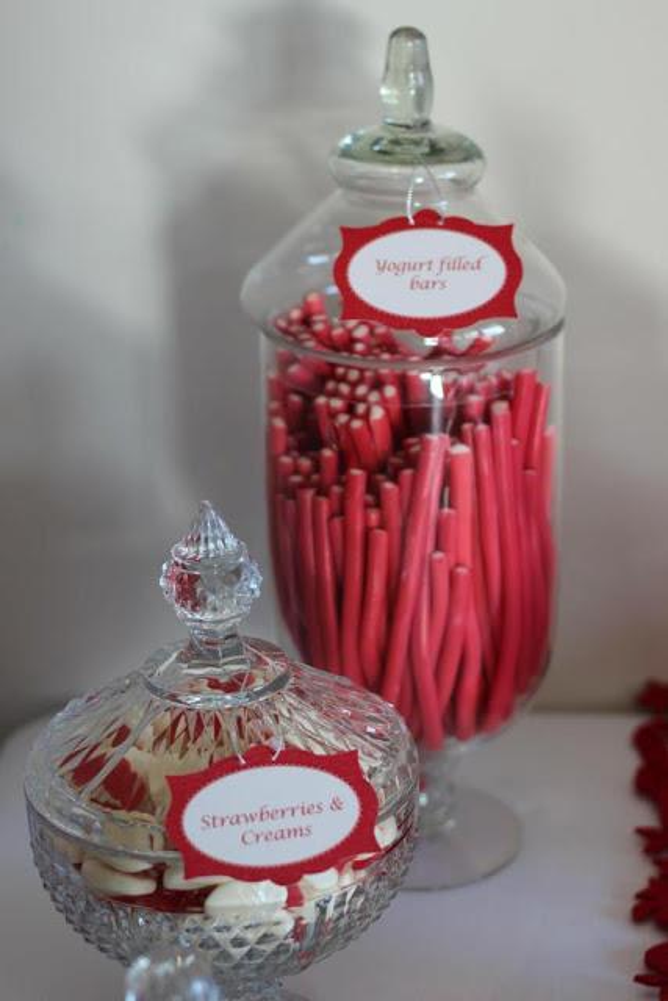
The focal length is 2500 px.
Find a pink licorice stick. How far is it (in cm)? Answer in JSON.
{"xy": [509, 570], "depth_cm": 113.7}
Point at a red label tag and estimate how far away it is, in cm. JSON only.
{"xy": [272, 815], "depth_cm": 94.3}
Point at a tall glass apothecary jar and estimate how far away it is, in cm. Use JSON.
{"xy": [418, 448], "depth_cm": 110.3}
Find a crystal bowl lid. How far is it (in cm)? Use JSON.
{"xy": [204, 712], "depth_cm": 97.4}
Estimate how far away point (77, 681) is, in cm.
134.5
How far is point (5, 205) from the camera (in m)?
1.241
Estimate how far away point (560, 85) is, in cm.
121.3
